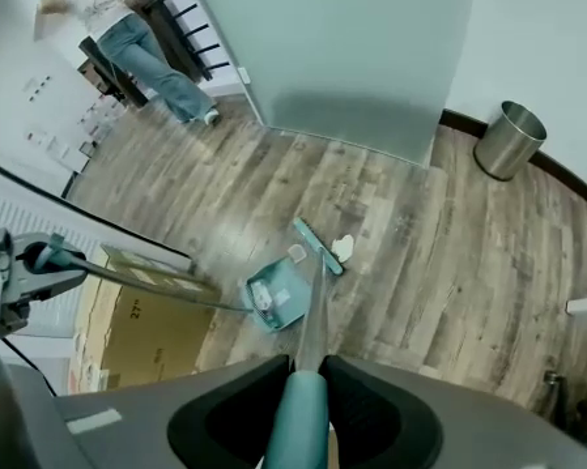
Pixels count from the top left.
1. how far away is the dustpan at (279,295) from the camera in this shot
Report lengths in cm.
72.5 centimetres
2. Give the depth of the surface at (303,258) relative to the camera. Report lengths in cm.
76.3 centimetres
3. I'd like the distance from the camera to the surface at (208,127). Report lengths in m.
1.318 metres
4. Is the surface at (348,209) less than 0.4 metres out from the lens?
no
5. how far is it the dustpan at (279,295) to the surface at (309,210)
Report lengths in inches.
14.7 inches
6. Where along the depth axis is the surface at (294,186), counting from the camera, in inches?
35.6 inches
